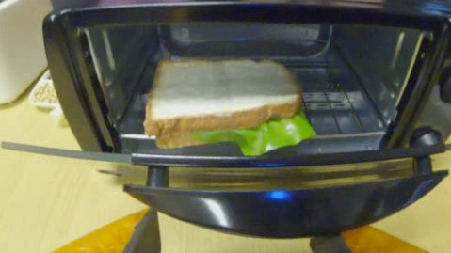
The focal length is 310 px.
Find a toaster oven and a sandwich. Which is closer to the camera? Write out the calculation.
Toaster oven: at (381, 49), depth ≈ 26.7 cm
Sandwich: at (222, 101), depth ≈ 22.1 cm
Compare the depths: 22.1 < 26.7
Answer: sandwich
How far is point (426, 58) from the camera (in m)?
0.201
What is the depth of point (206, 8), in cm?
17.1
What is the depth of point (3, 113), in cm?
35.2
